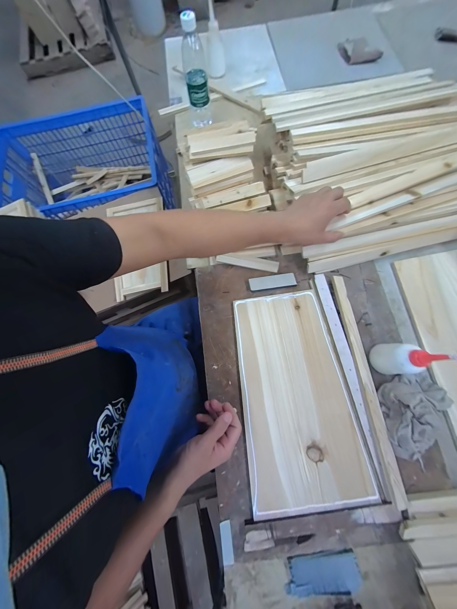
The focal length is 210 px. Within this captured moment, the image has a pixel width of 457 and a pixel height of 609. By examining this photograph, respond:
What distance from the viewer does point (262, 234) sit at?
0.389m

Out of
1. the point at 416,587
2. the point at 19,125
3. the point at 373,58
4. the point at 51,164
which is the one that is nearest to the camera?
the point at 416,587

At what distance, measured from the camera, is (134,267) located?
354 millimetres

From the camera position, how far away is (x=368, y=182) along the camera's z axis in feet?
1.525

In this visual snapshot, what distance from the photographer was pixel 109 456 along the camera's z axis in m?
0.250

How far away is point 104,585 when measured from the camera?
30.1 centimetres

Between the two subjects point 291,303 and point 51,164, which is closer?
point 291,303

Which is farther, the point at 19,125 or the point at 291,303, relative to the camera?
the point at 19,125

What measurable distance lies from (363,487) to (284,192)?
661mm

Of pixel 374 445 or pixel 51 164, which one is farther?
pixel 51 164

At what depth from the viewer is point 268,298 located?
0.513 metres

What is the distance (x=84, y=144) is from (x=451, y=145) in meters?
1.773

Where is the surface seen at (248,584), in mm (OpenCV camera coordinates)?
(38, 505, 391)

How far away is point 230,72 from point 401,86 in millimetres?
561

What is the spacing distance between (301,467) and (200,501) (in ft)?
2.617

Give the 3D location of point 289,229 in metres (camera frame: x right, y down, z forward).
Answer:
(0.112, -0.137, 0.387)

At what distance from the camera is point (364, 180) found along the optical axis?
0.468 metres

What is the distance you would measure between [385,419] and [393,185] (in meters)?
0.492

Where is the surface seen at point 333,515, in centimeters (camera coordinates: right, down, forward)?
(19.4, 38.7, 39.4)

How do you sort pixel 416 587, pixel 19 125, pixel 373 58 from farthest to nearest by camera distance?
pixel 19 125
pixel 373 58
pixel 416 587

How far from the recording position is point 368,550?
39.3 centimetres

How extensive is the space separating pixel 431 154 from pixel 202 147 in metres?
0.519

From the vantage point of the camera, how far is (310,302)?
19.83 inches
